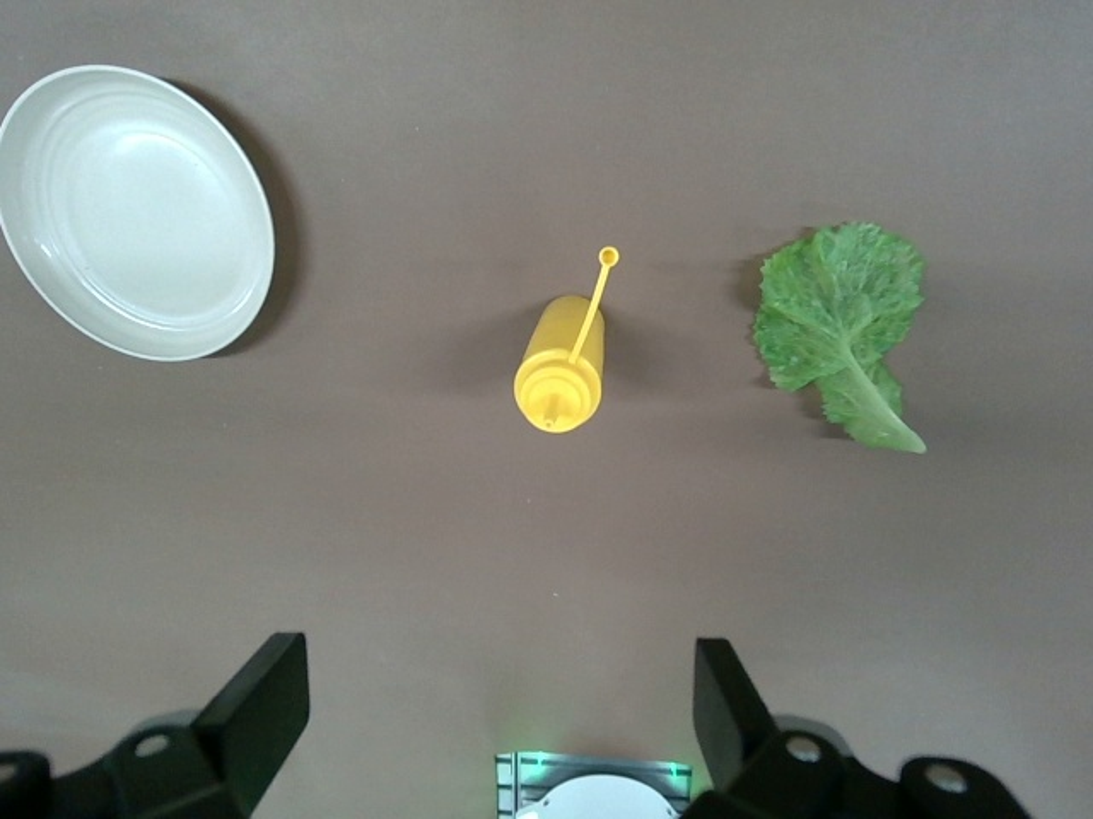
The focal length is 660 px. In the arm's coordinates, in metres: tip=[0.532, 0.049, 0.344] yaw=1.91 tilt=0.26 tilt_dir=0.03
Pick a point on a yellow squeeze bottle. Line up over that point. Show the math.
Yellow squeeze bottle: pixel (559, 376)
Spot straight below the gripper: (557, 394)
Offset right in the picture ≈ 0.001 m
Offset up in the picture ≈ 0.009 m
Picture right, in the arm's axes = (cos(yaw), sin(yaw)) = (cos(1.91), sin(1.91)) = (-0.333, 0.943)
Picture up, in the arm's axes = (-sin(yaw), cos(yaw)) = (-0.943, -0.333)
Move = offset right * picture right + offset up * picture up = 0.001 * (-0.333, 0.943) + 0.009 * (-0.943, -0.333) = (-0.009, -0.002) m
Goal = tip + move = (0.532, 0.049) + (-0.009, -0.002) = (0.523, 0.047) m
Length of the move = sqrt((-0.009)^2 + (-0.002)^2) = 0.009 m
Already lined up (within 0.02 m)? 0.009 < 0.02, so yes
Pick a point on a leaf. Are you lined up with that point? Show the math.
Leaf: pixel (841, 302)
Spot straight below the gripper: (557, 394)
Offset right in the picture ≈ 0.184 m
Offset up in the picture ≈ 0.024 m
Picture right, in the arm's axes = (cos(yaw), sin(yaw)) = (cos(1.91), sin(1.91)) = (-0.333, 0.943)
Picture up, in the arm's axes = (-sin(yaw), cos(yaw)) = (-0.943, -0.333)
Move = offset right * picture right + offset up * picture up = 0.184 * (-0.333, 0.943) + 0.024 * (-0.943, -0.333) = (-0.084, 0.166) m
Goal = tip + move = (0.532, 0.049) + (-0.084, 0.166) = (0.448, 0.215) m
Length of the move = sqrt((-0.084)^2 + 0.166^2) = 0.186 m
Lined up (within 0.02 m)? 0.186 >= 0.02, so no
